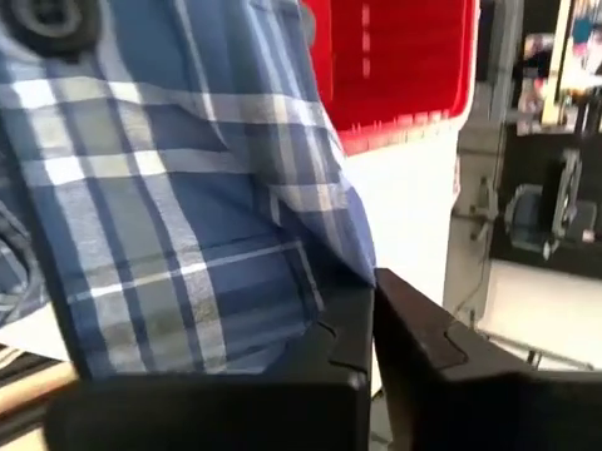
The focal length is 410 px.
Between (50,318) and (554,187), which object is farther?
(554,187)

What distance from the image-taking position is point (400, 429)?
0.078m

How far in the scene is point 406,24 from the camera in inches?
19.08

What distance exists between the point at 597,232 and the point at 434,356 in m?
2.834

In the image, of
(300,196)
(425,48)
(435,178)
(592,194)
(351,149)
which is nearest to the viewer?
(300,196)

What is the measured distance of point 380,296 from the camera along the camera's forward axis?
0.087 metres

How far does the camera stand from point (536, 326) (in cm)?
397.0

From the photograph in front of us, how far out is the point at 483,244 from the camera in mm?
4119

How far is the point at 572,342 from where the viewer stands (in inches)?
148.03

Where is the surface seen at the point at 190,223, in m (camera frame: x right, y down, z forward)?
(-0.029, -0.001, 0.110)

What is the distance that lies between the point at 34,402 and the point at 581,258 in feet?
14.761

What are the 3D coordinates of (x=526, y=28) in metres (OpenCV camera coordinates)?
(1.335, -1.172, 2.327)

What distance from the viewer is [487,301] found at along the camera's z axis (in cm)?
429.0

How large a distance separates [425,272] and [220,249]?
104.5cm

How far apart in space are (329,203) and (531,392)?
0.075 m

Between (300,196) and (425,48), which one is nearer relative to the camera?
(300,196)

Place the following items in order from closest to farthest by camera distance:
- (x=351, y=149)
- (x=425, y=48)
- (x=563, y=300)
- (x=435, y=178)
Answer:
(x=351, y=149), (x=425, y=48), (x=435, y=178), (x=563, y=300)

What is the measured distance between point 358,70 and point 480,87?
7.250ft

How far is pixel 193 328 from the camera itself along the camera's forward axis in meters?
0.109

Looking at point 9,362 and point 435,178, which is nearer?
point 9,362

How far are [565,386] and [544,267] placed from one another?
464.5 cm

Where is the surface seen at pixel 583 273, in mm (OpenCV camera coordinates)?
(2729, 466, 3758)

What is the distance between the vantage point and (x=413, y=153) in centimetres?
91.2
